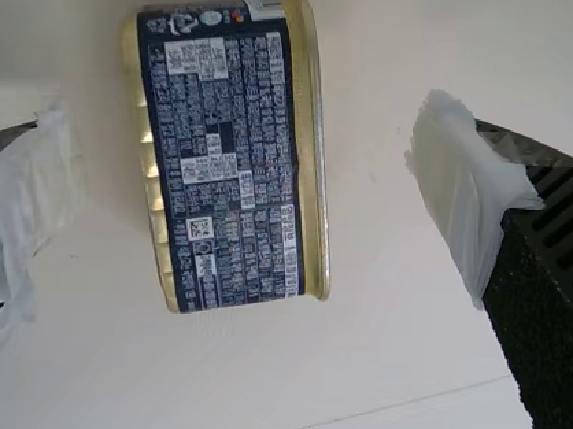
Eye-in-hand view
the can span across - 47 millimetres
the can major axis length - 82 millimetres
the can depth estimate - 131 millimetres
